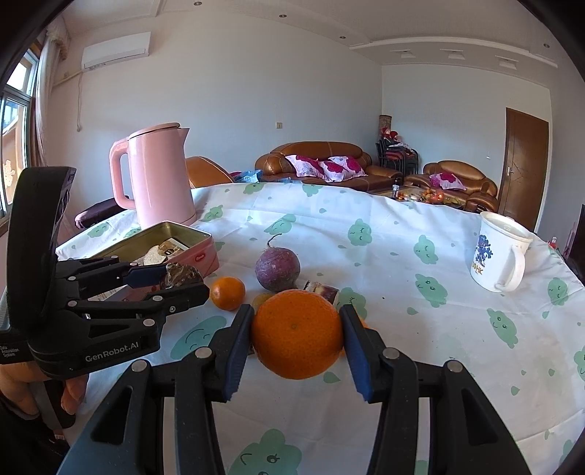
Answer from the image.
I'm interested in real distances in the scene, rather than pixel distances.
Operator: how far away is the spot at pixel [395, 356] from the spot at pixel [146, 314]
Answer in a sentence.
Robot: The 3D distance between the spot at pixel [146, 314] and the spot at pixel [395, 356] comes to 13.4 cm.
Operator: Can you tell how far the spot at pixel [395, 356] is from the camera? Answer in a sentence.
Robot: The camera sees the spot at pixel [395, 356] at a depth of 7.0 cm.
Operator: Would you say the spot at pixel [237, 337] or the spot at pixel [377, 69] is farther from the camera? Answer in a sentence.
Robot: Of the spot at pixel [237, 337] and the spot at pixel [377, 69], the one with the larger depth is the spot at pixel [377, 69].
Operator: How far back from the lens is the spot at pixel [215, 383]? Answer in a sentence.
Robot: The camera is separated from the spot at pixel [215, 383] by 6.2 cm.
